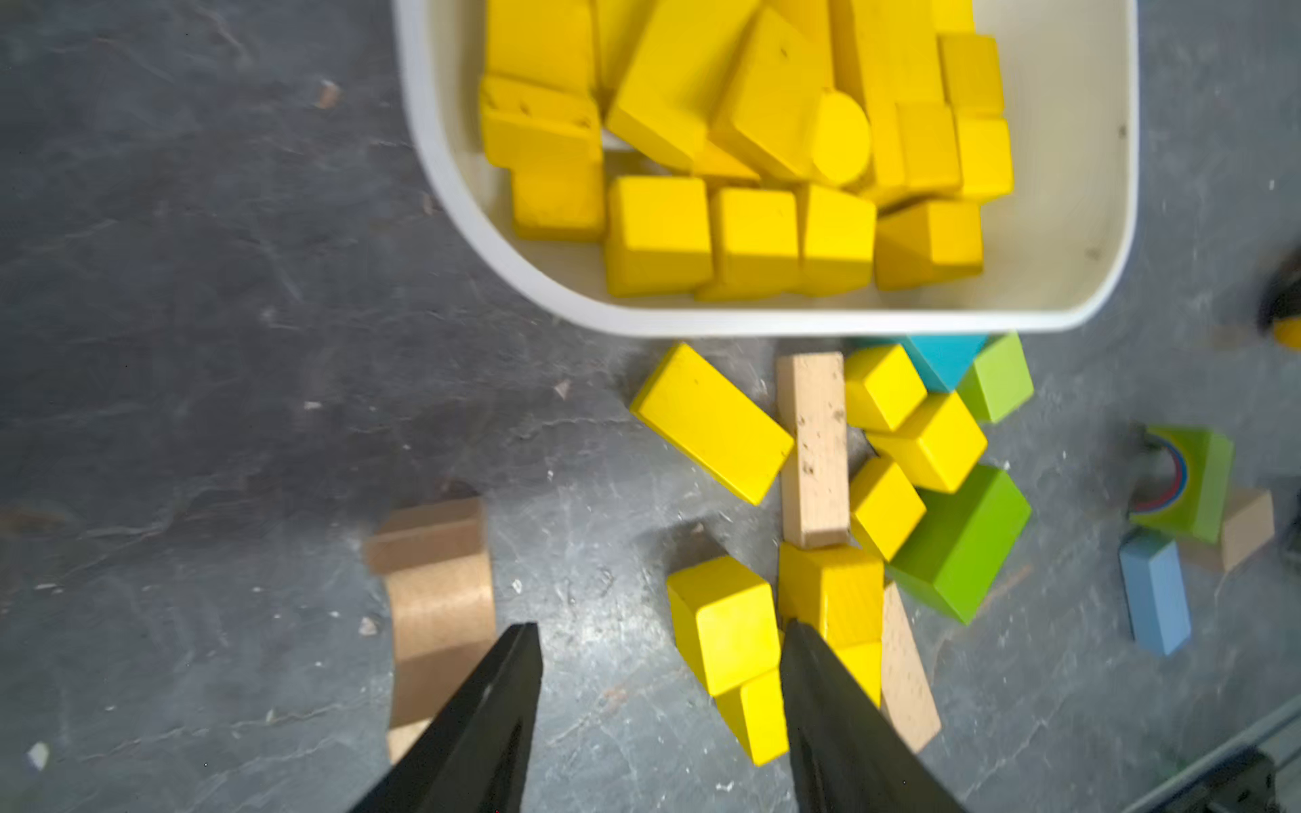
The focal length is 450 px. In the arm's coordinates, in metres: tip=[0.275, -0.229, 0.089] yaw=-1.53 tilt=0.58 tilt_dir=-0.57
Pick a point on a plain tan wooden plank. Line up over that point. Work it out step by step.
Plain tan wooden plank: pixel (810, 377)
Going straight down, the gripper lands at: (582, 542)
Error right in the image ≈ 0.090 m
Error up in the image ≈ 0.057 m
Image right, in the arm's axes = (cos(yaw), sin(yaw)) = (cos(-1.53), sin(-1.53)) = (0.041, -0.999)
Image up, in the arm's axes = (-sin(yaw), cos(yaw)) = (0.999, 0.041)
Move = error right × image right + error up × image up = 0.090 × (0.041, -0.999) + 0.057 × (0.999, 0.041) = (0.061, -0.088) m
Goal = tip + move = (0.275, -0.229) + (0.061, -0.088) = (0.336, -0.317) m
Length of the move = √(0.061² + (-0.088)²) = 0.107 m
Lined up before moving (within 0.02 m)? 0.107 ≥ 0.02, so no
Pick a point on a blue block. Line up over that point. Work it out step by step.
Blue block: pixel (1149, 554)
Going straight down, the gripper lands at: (582, 542)
Error right in the image ≈ 0.334 m
Error up in the image ≈ -0.040 m
Image right, in the arm's axes = (cos(yaw), sin(yaw)) = (cos(-1.53), sin(-1.53)) = (0.041, -0.999)
Image up, in the arm's axes = (-sin(yaw), cos(yaw)) = (0.999, 0.041)
Move = error right × image right + error up × image up = 0.334 × (0.041, -0.999) + (-0.040) × (0.999, 0.041) = (-0.026, -0.335) m
Goal = tip + move = (0.275, -0.229) + (-0.026, -0.335) = (0.249, -0.564) m
Length of the move = √((-0.026)² + (-0.335)²) = 0.336 m
Lined up before moving (within 0.02 m)? 0.336 ≥ 0.02, so no
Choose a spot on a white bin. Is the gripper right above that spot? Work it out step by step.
White bin: pixel (1059, 232)
Going straight down, the gripper lands at: (582, 542)
Error right in the image ≈ 0.186 m
Error up in the image ≈ 0.112 m
Image right, in the arm's axes = (cos(yaw), sin(yaw)) = (cos(-1.53), sin(-1.53)) = (0.041, -0.999)
Image up, in the arm's axes = (-sin(yaw), cos(yaw)) = (0.999, 0.041)
Move = error right × image right + error up × image up = 0.186 × (0.041, -0.999) + 0.112 × (0.999, 0.041) = (0.120, -0.181) m
Goal = tip + move = (0.275, -0.229) + (0.120, -0.181) = (0.395, -0.410) m
Length of the move = √(0.120² + (-0.181)²) = 0.217 m
Lined up (within 0.02 m)? 0.217 ≥ 0.02, so no
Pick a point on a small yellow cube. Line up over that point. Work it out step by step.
Small yellow cube: pixel (937, 444)
Going straight down, the gripper lands at: (582, 542)
Error right in the image ≈ 0.141 m
Error up in the image ≈ 0.031 m
Image right, in the arm's axes = (cos(yaw), sin(yaw)) = (cos(-1.53), sin(-1.53)) = (0.041, -0.999)
Image up, in the arm's axes = (-sin(yaw), cos(yaw)) = (0.999, 0.041)
Move = error right × image right + error up × image up = 0.141 × (0.041, -0.999) + 0.031 × (0.999, 0.041) = (0.037, -0.140) m
Goal = tip + move = (0.275, -0.229) + (0.037, -0.140) = (0.312, -0.369) m
Length of the move = √(0.037² + (-0.140)²) = 0.145 m
Lined up before moving (within 0.02 m)? 0.145 ≥ 0.02, so no
